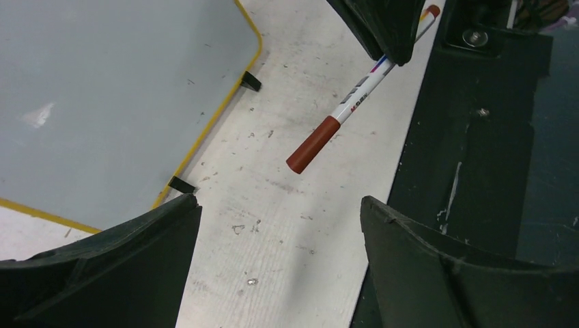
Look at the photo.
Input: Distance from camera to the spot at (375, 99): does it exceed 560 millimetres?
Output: No.
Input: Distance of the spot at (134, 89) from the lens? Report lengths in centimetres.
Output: I'd say 28.6 centimetres.
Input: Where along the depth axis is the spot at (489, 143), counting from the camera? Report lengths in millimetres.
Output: Maybe 336 millimetres.
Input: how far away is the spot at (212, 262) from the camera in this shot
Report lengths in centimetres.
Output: It's 32.9 centimetres away.
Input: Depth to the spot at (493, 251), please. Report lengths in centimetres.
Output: Estimated at 30.0 centimetres.
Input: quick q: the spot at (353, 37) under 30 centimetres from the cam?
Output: No.
